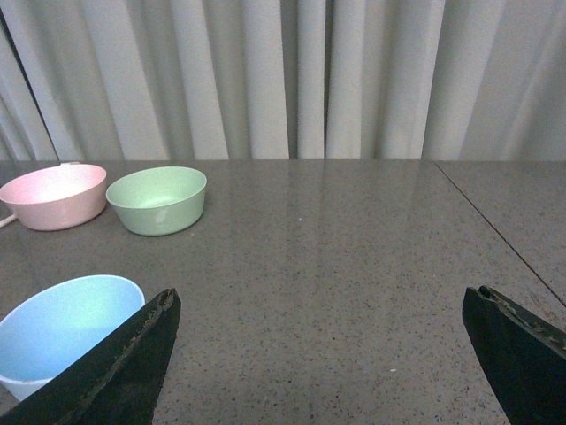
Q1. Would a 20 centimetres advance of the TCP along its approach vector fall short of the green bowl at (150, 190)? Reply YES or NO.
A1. YES

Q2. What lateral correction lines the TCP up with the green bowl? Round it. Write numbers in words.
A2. nineteen centimetres left

